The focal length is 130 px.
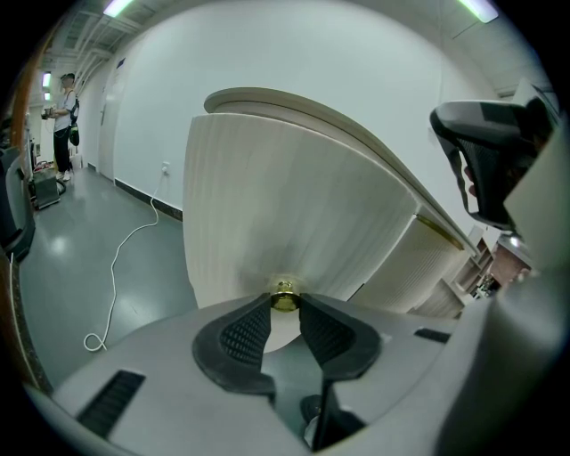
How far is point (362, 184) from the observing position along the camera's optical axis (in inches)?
3.30

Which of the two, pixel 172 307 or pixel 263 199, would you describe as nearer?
pixel 263 199

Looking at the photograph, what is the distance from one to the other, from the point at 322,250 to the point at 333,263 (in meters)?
0.016

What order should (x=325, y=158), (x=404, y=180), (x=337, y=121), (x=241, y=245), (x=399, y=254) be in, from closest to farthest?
1. (x=325, y=158)
2. (x=241, y=245)
3. (x=337, y=121)
4. (x=404, y=180)
5. (x=399, y=254)

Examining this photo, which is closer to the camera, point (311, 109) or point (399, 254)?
point (311, 109)

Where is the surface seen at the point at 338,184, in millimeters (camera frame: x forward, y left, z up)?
(85, -37, 29)

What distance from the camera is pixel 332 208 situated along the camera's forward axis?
92 mm

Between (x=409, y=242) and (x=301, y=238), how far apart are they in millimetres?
689

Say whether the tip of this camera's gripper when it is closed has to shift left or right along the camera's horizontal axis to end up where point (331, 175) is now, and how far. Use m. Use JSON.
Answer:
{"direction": "right", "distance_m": 0.023}

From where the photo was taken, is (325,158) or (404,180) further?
(404,180)

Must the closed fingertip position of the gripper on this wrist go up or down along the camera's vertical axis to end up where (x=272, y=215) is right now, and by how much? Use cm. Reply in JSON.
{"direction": "up", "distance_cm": 6.2}

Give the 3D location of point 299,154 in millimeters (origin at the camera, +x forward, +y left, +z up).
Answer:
(79, -9, 46)

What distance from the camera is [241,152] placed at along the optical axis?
3.23 inches

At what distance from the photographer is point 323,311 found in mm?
71

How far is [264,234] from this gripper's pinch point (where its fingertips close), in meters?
0.054

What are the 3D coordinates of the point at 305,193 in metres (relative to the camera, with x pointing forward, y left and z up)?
(0.090, -0.014, 0.023)

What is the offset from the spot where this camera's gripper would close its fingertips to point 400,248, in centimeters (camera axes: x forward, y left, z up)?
(43.0, -56.1, -4.9)

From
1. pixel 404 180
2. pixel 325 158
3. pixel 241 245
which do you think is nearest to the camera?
pixel 325 158

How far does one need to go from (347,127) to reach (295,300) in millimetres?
193

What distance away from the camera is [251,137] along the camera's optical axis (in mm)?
77

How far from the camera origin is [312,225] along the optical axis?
96 mm

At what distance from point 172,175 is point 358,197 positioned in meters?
1.278

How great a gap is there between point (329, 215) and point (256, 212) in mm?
53

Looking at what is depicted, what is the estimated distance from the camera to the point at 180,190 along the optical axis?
2.911 feet

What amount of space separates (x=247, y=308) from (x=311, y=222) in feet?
0.235

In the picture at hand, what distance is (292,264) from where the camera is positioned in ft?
0.346

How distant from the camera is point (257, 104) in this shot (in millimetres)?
128
